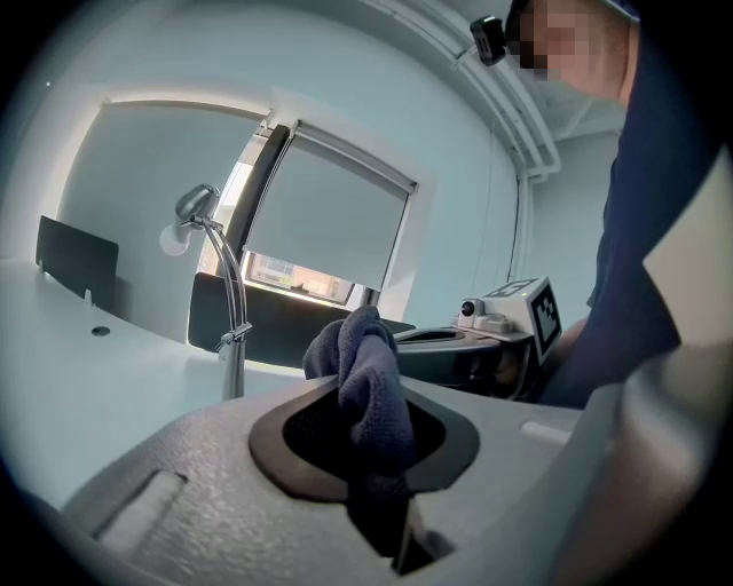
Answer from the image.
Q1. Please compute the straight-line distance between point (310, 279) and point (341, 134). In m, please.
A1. The distance is about 0.866 m.

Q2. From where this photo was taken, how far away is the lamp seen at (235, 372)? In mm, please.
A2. Roughly 201 mm from the viewpoint.

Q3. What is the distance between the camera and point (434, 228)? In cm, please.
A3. Its depth is about 81.5 cm.

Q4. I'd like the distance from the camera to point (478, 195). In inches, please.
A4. It's 37.6 in away.

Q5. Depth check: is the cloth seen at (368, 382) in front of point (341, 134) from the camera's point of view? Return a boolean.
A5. true

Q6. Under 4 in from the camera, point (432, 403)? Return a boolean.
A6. true

